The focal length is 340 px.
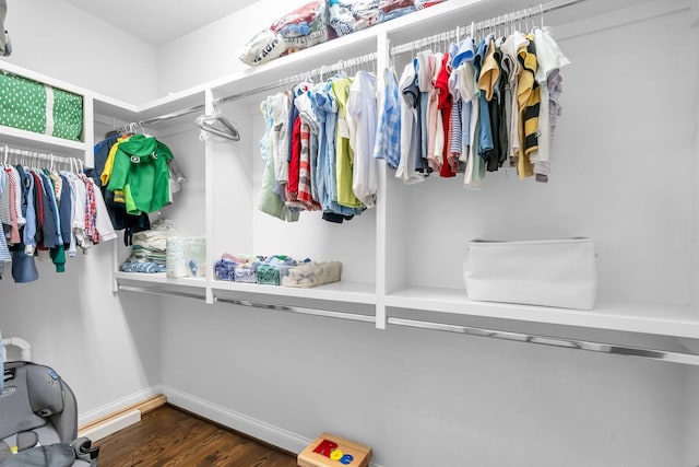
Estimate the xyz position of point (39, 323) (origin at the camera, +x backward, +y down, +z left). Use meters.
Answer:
(-2.08, 0.54, 1.87)

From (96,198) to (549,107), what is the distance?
228cm

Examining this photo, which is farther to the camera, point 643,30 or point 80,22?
point 80,22

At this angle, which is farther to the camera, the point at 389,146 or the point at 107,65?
the point at 107,65

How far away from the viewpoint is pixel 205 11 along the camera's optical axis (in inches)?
91.7

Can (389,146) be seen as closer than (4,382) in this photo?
Yes

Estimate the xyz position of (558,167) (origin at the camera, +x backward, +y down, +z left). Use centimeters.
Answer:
(-137, -26, -83)

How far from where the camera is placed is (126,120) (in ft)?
8.14

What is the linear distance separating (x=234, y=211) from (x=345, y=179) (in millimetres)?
958

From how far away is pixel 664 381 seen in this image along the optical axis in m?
1.23

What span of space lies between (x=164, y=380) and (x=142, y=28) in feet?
8.63

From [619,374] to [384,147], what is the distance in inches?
48.3

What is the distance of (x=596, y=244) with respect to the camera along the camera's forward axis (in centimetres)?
131

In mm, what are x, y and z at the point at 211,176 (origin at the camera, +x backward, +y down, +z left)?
(-1951, -322, 783)

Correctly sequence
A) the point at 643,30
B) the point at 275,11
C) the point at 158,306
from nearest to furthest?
the point at 643,30, the point at 275,11, the point at 158,306

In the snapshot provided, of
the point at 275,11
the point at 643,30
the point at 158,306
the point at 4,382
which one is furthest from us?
the point at 158,306

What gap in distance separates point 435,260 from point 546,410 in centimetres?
75

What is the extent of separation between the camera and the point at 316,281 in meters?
1.66

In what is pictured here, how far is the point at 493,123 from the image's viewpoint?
115 cm

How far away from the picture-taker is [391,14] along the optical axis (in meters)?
1.44

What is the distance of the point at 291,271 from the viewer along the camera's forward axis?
1.64 m

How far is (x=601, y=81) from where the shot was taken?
51.3 inches

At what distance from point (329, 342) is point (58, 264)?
58.1 inches
